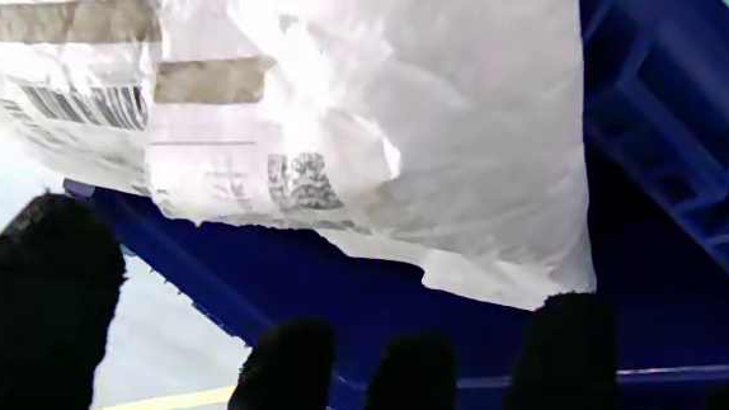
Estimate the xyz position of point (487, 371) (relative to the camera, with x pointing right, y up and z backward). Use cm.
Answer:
(4.4, -6.1, -25.2)

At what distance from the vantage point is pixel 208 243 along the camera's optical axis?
330mm

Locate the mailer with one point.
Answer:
[328, 31]

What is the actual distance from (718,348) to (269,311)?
0.692 ft

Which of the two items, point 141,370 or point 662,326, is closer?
point 662,326

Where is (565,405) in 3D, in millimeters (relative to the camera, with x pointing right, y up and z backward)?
(34, -34, -116)

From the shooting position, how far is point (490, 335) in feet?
0.88

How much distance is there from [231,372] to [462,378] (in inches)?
6.48

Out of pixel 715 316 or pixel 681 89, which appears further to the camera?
pixel 715 316

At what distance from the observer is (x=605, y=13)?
0.384 ft

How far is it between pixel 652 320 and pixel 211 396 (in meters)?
0.25

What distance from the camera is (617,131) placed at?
0.12 m

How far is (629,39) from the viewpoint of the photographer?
11.8 centimetres

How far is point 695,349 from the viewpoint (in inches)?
6.85

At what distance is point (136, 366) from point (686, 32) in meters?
0.35

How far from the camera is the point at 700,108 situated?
0.12 m

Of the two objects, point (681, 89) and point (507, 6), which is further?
point (681, 89)

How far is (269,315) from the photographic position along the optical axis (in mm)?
332
